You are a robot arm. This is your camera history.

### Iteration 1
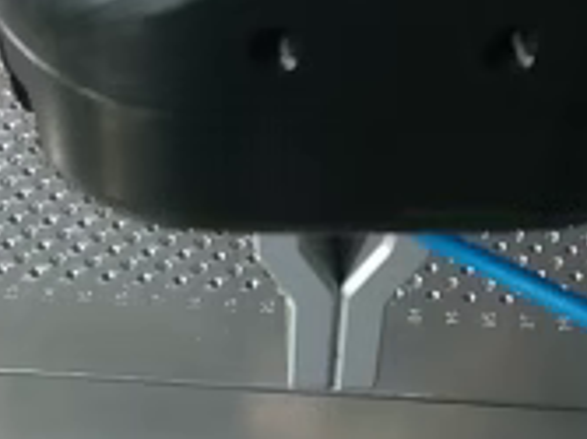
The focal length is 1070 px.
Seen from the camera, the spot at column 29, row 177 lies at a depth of 25 inches.
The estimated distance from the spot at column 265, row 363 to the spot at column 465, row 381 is 4 inches.
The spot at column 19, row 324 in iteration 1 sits 22 inches from the camera.
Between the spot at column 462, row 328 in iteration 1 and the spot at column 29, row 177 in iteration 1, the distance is 11 inches.

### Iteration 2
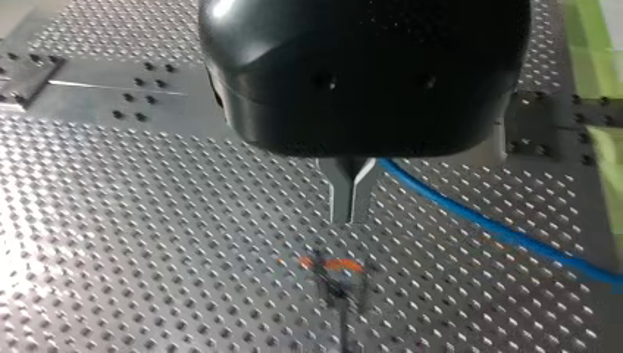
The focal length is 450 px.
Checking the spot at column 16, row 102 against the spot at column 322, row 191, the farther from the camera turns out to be the spot at column 16, row 102.
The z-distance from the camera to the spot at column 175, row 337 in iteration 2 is 15 inches.
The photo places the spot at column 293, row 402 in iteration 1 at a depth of 21 inches.

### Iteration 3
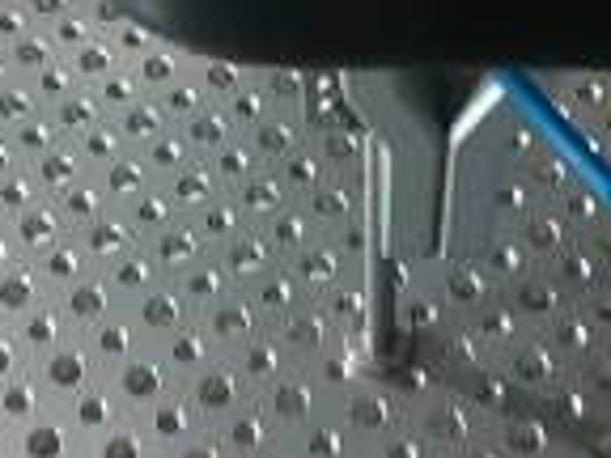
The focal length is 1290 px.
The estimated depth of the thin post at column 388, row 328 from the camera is 13 inches.
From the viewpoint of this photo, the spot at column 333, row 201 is 14 inches away.

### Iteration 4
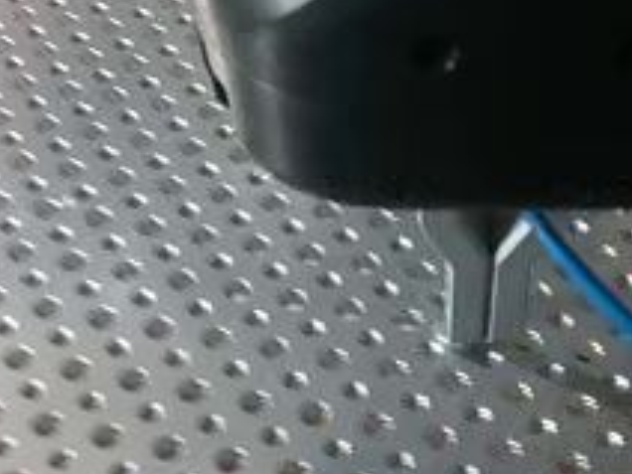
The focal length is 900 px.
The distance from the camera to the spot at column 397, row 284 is 12 inches.
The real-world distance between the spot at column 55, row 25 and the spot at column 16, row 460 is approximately 8 inches.
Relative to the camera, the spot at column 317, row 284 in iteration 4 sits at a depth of 12 inches.
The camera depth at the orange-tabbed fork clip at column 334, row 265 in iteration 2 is 16 inches.
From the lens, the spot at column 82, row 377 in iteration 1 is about 21 inches away.
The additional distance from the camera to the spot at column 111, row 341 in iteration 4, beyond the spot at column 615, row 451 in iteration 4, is 2 inches.
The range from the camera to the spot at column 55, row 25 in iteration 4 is 16 inches.
